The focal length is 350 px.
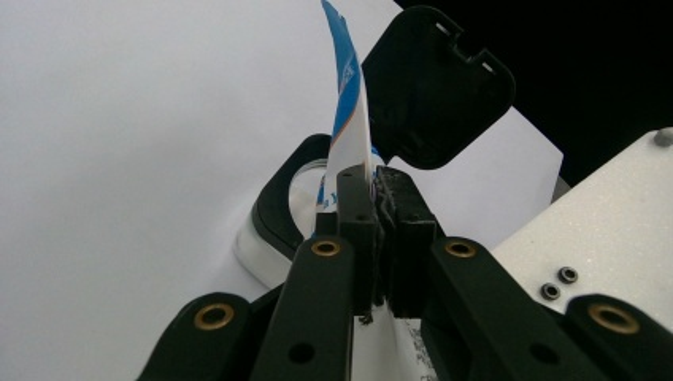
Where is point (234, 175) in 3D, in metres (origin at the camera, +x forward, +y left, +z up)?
(0.258, 0.077, 0.011)

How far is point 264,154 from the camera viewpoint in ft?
0.905

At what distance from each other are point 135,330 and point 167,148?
122mm

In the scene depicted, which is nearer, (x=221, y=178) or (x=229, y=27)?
(x=221, y=178)

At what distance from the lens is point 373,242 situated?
3.24 inches

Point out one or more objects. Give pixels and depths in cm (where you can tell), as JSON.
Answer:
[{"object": "pouch", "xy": [348, 96]}, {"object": "open black flip lid", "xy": [437, 88], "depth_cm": 17.9}]

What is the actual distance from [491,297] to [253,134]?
0.247 m

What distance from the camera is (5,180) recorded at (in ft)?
0.649

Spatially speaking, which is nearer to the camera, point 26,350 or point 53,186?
point 26,350

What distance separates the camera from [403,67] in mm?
179

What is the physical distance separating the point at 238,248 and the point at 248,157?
8.0 cm

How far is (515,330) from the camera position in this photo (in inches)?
2.09

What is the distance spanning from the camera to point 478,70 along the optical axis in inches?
6.66

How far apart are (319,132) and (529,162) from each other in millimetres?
279

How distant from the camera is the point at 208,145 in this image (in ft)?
0.850

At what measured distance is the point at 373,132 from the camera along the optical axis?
8.05 inches

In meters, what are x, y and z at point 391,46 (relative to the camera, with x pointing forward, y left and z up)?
(0.176, -0.028, 0.073)

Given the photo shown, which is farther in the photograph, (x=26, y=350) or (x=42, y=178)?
(x=42, y=178)
